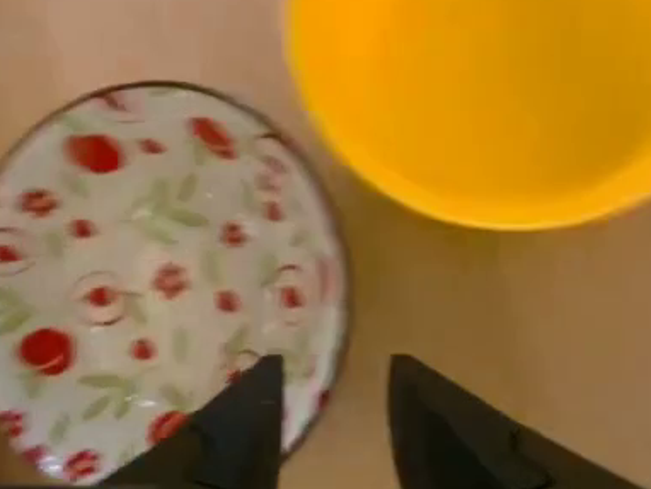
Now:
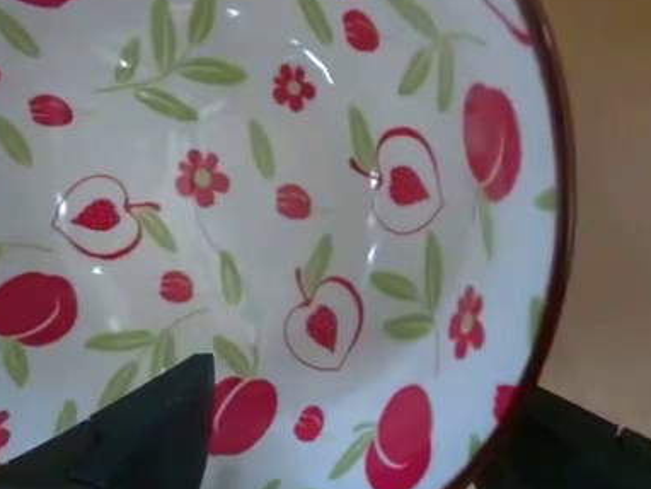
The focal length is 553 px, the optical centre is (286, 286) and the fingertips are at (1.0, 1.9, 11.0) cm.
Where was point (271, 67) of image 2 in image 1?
[222, 221]
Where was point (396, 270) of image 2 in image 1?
[282, 345]
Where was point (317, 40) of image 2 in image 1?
[249, 212]
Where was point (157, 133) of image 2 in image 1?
[147, 250]
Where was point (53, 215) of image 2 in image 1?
[70, 292]
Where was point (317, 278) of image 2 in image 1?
[236, 350]
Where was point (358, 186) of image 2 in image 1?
[266, 296]
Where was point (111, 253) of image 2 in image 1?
[103, 321]
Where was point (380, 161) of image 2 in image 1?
[279, 282]
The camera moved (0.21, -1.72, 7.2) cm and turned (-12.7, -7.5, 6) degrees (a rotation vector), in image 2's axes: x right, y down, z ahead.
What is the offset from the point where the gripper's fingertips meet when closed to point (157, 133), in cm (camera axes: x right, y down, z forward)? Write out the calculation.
In image 1: (147, 250)
Lens distortion: small
Corrected for the turn = (147, 250) rotated by (12.7, 7.5, -6) degrees = (209, 137)
Parallax in x = 209 - 157 = 52 px
Pixels from centre = 209 - 286 = -77 px
Depth = (focal length * move right - pixels from centre * move ahead) / parallax = (553 * 0.21 - (-77) * 7.2) / 52 = (116.13 - (-554.4)) / 52 = 670.53 / 52 = 12.9 cm
Right of the camera = (x - centre x) * depth / focal length = (157 - 286) * 12.9 / 553 = -3.0 cm
Down from the camera = (y - centre y) * depth / focal length = (133 - 286) * 12.9 / 553 = -3.6 cm
From the fingertips = (right, down, depth) - fingertips = (-3.0, -3.6, 12.9) - (1.0, 1.9, 11.0) = (-4.0, -5.5, 1.9) cm
Would the fingertips close on that exact spot? no
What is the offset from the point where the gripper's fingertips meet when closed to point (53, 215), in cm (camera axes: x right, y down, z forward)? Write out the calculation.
In image 1: (70, 292)
Lens distortion: small
Corrected for the turn = (70, 292) rotated by (12.7, 7.5, -6) degrees = (142, 189)
Parallax in x = 142 - 53 = 89 px
Pixels from centre = 142 - 286 = -144 px
Depth = (focal length * move right - pixels from centre * move ahead) / parallax = (553 * 0.21 - (-144) * 7.2) / 89 = (116.13 - (-1036.8)) / 89 = 1152.93 / 89 = 13.0 cm
Right of the camera = (x - centre x) * depth / focal length = (53 - 286) * 13.0 / 553 = -5.5 cm
Down from the camera = (y - centre y) * depth / focal length = (215 - 286) * 13.0 / 553 = -1.7 cm
From the fingertips = (right, down, depth) - fingertips = (-5.5, -1.7, 13.0) - (1.0, 1.9, 11.0) = (-6.5, -3.6, 2.0) cm
Would the fingertips close on that exact spot? no
